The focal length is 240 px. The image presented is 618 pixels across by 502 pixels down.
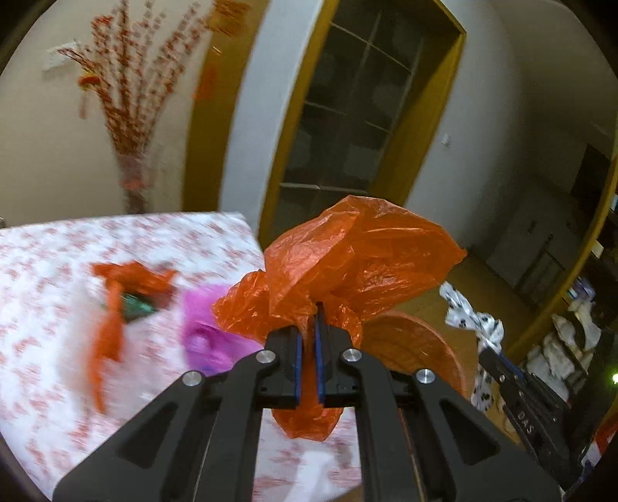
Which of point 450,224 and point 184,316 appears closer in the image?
point 184,316

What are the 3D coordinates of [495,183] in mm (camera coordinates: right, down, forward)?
(2618, -972, 2445)

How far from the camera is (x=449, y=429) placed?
4.3cm

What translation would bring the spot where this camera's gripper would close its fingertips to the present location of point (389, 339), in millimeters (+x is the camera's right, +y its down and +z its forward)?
(180, 156, 347)

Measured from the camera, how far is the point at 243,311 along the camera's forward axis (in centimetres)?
12.6

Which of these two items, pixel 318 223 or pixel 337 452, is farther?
pixel 337 452

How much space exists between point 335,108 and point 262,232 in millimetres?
842

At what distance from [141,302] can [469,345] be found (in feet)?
7.066

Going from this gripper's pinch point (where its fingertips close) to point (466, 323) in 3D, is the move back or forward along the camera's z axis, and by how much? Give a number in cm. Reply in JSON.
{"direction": "forward", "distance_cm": 5.6}

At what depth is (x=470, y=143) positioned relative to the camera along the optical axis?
62.70 inches

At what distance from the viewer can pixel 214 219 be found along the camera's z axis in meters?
0.527

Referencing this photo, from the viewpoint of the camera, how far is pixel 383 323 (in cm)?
45.0

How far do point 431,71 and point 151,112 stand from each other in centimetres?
168.9

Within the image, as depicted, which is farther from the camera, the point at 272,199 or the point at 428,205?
the point at 428,205

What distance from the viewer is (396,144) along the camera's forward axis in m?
1.499

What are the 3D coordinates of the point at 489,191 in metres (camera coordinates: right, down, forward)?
(2.474, -0.834, 2.468)

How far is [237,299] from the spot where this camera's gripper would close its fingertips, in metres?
0.041

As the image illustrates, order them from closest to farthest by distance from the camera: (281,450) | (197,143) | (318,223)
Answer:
1. (318,223)
2. (281,450)
3. (197,143)

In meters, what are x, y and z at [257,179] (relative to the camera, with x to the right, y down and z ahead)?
(-0.213, -0.315, 0.971)

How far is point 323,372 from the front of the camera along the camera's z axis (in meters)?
0.076

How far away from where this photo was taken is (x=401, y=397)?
0.064m

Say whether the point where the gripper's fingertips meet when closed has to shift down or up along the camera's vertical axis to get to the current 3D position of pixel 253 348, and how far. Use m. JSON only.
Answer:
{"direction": "down", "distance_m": 0.088}

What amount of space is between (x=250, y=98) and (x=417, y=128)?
45.88 inches

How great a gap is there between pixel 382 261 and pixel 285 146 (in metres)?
0.919

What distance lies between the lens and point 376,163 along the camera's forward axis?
1.640 meters

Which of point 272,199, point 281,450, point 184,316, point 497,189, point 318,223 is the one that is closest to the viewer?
point 318,223

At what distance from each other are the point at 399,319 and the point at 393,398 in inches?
17.18
